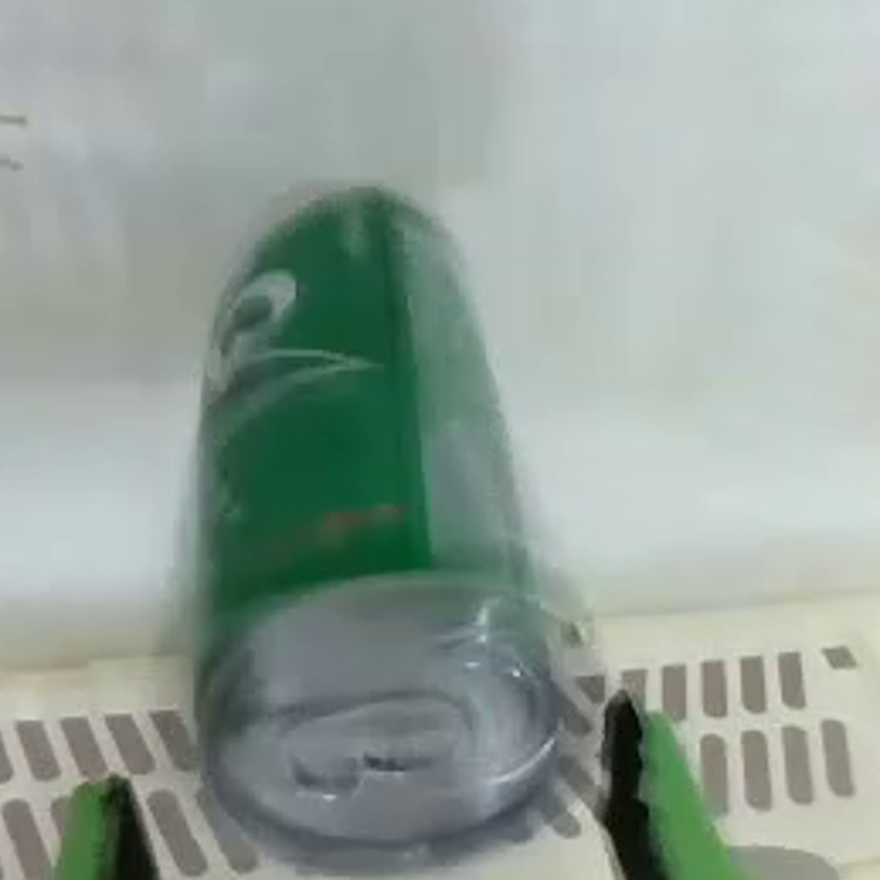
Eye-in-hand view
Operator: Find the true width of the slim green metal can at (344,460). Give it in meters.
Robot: 0.045 m
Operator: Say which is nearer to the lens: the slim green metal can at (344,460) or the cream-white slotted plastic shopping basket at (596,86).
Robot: the slim green metal can
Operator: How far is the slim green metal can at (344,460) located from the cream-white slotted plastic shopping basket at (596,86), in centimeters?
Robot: 12.2 cm
